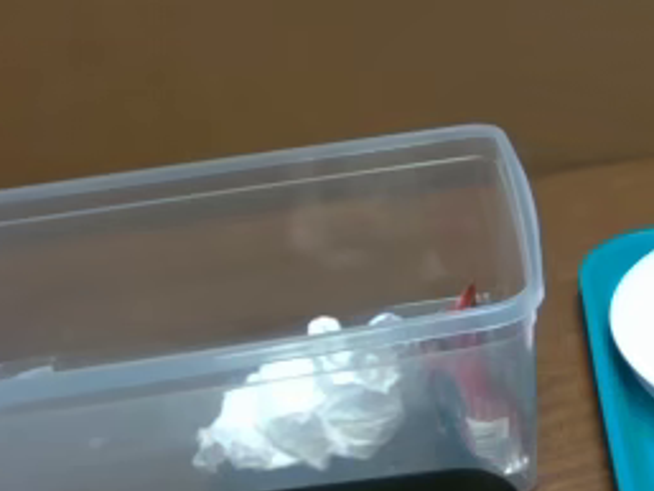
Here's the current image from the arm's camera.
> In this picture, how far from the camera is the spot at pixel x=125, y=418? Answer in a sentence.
The estimated depth of the spot at pixel x=125, y=418 from the camera is 29.8 centimeters.
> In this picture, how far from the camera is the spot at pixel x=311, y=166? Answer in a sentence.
The estimated depth of the spot at pixel x=311, y=166 from the camera is 43.3 centimeters.
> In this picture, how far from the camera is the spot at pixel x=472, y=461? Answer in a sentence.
The estimated depth of the spot at pixel x=472, y=461 from the camera is 29.9 centimeters.
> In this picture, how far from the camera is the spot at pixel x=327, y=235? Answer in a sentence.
The estimated depth of the spot at pixel x=327, y=235 from the camera is 44.9 centimeters.
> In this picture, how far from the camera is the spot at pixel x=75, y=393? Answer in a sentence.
The estimated depth of the spot at pixel x=75, y=393 from the camera is 28.8 centimeters.
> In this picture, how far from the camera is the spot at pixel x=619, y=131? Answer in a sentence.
The estimated depth of the spot at pixel x=619, y=131 from the camera is 57.9 centimeters.
